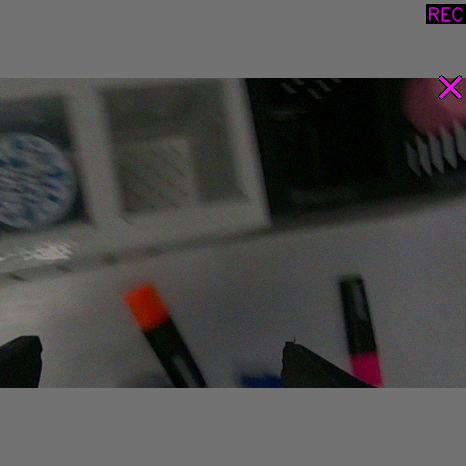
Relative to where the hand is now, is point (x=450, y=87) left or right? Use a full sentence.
Measured against the claw, point (x=450, y=87) lies right.
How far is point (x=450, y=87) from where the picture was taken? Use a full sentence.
From where the picture was taken, point (x=450, y=87) is about 26.9 cm away.
